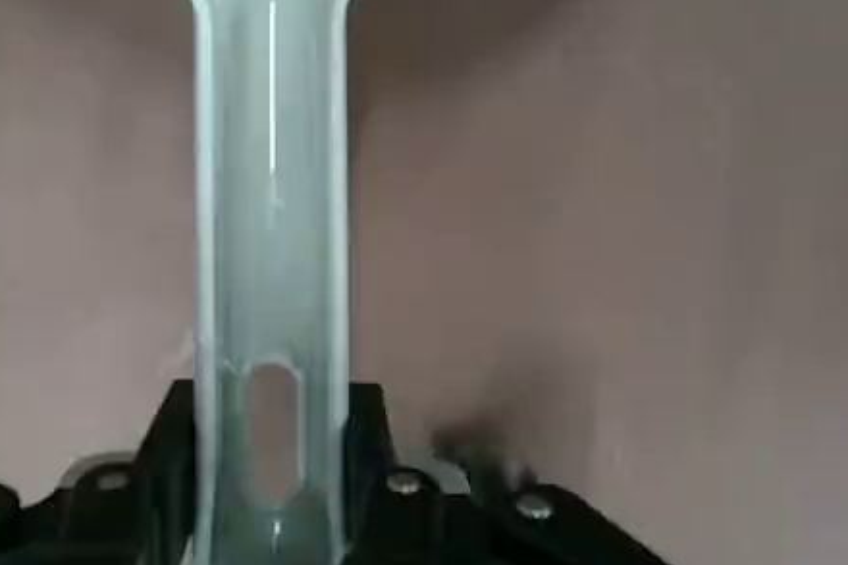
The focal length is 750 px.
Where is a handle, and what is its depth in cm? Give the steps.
Position in the image: (270, 12)
Edges: (201, 289), (347, 289)
Apparent size = 347 - 201 = 146 px
Physical size ≈ 2.9 cm
Depth = focal length * physical size / apparent size = 750 * 2.9 / 146 = 14.9 cm
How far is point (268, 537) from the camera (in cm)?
14.6
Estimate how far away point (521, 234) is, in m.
0.234
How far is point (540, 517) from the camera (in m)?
0.099
